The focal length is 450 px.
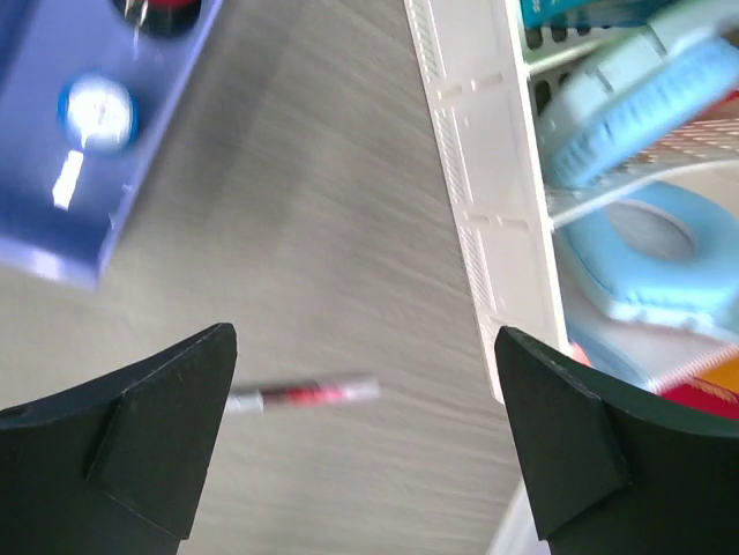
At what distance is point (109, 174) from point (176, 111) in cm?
4.8

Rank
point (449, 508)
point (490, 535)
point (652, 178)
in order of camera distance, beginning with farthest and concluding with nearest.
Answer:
1. point (490, 535)
2. point (449, 508)
3. point (652, 178)

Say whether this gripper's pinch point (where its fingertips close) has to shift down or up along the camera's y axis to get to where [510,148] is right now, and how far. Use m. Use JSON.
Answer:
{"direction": "up", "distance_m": 0.087}

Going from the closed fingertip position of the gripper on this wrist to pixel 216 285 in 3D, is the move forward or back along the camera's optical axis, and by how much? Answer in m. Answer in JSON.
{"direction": "forward", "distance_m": 0.120}

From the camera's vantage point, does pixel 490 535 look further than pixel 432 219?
Yes

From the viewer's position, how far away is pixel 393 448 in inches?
13.71

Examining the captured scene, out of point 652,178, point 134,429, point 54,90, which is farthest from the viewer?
point 652,178

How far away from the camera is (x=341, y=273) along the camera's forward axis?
0.983 ft

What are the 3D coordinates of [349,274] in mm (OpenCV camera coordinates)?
(-15, -2, 302)

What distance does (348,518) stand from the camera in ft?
1.136

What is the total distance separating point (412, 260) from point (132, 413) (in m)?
0.248

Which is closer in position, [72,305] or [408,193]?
[72,305]

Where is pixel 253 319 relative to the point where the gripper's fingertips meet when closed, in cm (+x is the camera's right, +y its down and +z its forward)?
(-7.1, 0.9, 13.4)

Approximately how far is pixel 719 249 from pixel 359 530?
0.314m

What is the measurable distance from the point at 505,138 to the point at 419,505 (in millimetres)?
296

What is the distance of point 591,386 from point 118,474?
0.300 ft

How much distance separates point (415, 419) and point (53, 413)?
30.5cm

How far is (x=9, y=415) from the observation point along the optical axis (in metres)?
0.071

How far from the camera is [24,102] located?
21.3 cm

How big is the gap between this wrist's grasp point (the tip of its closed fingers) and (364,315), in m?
0.164

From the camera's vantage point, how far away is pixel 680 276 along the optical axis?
243 mm

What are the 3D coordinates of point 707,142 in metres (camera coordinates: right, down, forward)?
(0.210, -0.084, 0.280)

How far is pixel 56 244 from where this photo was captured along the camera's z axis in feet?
0.754

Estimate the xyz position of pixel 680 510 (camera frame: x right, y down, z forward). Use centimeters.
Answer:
(4.3, 3.2, 6.2)

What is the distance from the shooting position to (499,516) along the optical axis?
1.358 feet

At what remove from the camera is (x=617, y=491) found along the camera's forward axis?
75 mm

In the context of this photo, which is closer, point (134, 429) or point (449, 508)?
point (134, 429)
